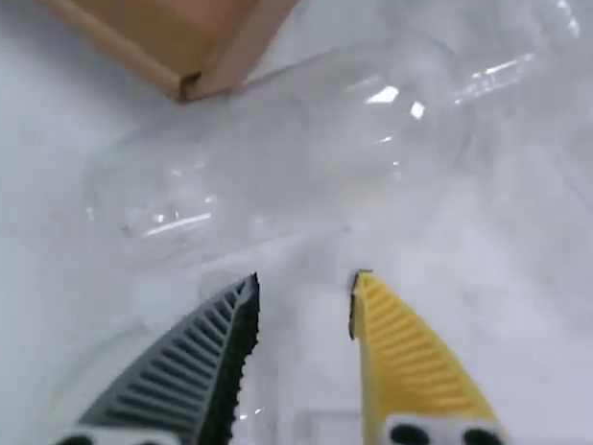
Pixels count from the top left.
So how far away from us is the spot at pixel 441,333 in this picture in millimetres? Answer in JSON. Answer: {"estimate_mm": 159}
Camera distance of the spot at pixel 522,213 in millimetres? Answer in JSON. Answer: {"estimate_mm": 141}
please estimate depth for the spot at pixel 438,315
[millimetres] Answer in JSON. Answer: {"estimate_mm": 157}
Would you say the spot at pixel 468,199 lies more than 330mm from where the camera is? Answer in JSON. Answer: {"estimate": false}
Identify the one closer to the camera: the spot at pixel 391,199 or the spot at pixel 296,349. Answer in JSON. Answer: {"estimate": "spot at pixel 391,199"}
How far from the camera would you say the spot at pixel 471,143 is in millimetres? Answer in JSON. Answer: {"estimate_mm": 136}
